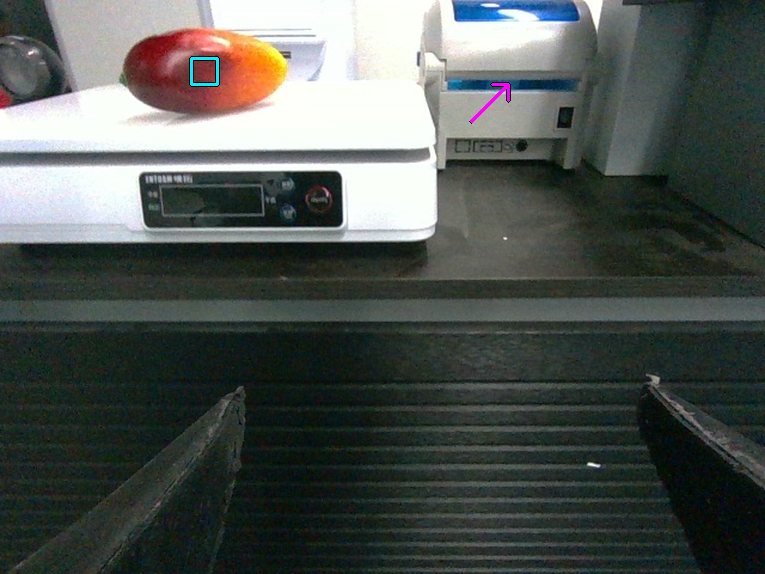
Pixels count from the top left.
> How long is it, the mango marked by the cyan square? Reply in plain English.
In the real world, the longest dimension of the mango marked by the cyan square is about 11.6 cm.
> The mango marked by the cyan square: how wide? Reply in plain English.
The span of the mango marked by the cyan square from edge to edge is 6.0 cm.
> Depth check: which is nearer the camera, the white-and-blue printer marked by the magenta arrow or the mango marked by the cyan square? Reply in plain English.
The white-and-blue printer marked by the magenta arrow and the mango marked by the cyan square differ in depth, and the closer of them is the mango.
